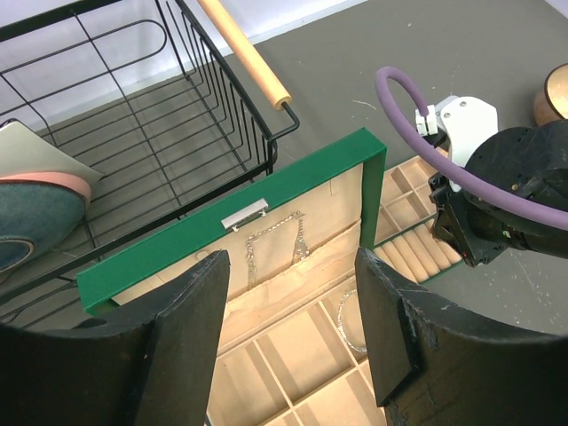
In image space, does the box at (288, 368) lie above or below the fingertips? below
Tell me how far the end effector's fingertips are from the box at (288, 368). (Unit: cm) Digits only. 29.0
